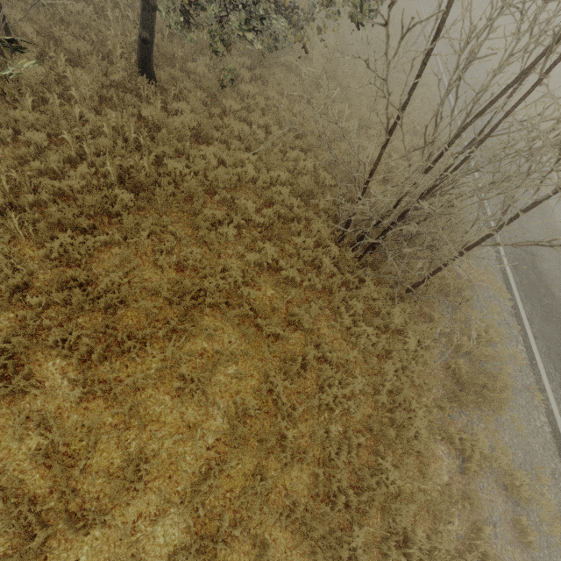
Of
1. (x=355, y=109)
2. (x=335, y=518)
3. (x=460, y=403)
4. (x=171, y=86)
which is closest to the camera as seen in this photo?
(x=335, y=518)

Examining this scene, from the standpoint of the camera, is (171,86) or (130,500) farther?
(171,86)

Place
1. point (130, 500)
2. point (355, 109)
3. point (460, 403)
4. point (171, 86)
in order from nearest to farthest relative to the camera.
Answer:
point (130, 500) < point (460, 403) < point (171, 86) < point (355, 109)

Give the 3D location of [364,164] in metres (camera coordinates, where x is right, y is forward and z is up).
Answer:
(1.70, 5.70, 2.36)

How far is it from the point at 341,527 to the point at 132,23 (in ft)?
50.0

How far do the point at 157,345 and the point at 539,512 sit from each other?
8.94m

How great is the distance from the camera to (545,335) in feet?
29.6

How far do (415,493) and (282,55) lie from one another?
16.1 meters

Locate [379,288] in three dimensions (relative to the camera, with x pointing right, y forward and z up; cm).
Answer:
(269, 766, -23)

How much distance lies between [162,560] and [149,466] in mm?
1235

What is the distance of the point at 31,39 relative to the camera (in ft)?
25.3

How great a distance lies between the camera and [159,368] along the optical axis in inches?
197

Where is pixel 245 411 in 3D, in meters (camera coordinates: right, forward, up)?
(-0.64, 5.17, -2.41)

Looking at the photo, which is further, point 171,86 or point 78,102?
point 171,86

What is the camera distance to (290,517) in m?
4.61

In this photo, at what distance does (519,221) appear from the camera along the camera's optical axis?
40.3 ft

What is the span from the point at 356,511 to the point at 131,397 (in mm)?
4471

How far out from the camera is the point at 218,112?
29.8 ft

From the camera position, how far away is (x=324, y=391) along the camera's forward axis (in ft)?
19.2

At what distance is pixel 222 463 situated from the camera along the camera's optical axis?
4793mm

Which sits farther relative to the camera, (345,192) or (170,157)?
(345,192)

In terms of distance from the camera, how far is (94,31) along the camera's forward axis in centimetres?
821

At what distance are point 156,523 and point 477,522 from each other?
19.6 feet
